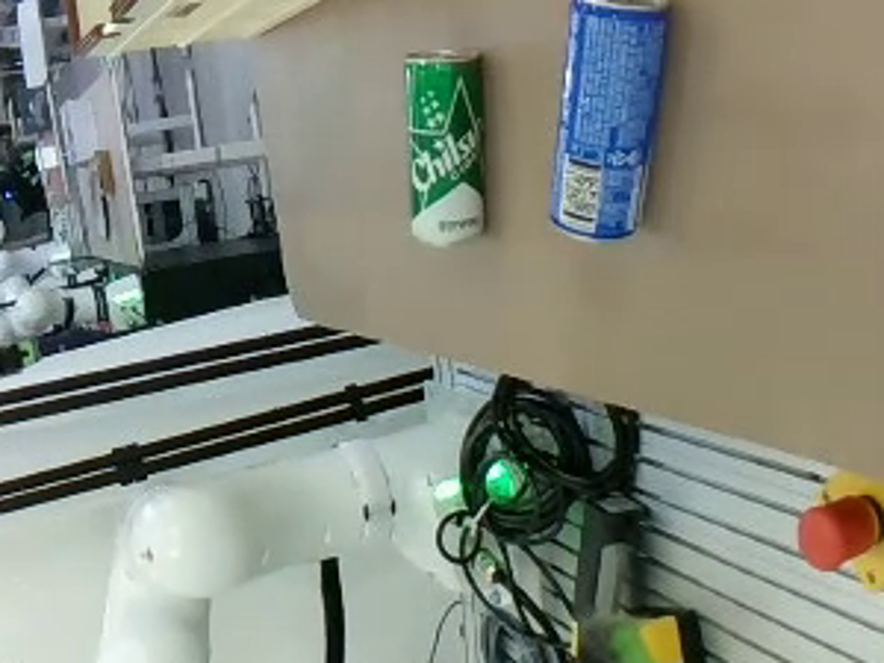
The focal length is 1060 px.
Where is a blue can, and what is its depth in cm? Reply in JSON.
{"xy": [620, 22], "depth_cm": 50.0}
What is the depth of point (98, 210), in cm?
361.9
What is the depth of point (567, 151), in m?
0.554
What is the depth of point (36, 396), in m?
1.663
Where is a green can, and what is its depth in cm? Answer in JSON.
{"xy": [443, 81], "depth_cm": 69.3}
